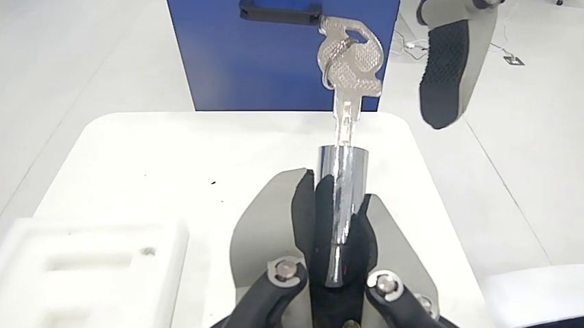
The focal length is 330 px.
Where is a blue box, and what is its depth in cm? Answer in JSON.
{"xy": [248, 37], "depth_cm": 59.5}
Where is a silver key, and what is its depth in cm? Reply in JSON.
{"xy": [351, 64], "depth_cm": 12.6}
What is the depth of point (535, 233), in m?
1.283
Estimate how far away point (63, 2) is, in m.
2.316
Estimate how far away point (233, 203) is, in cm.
48.5
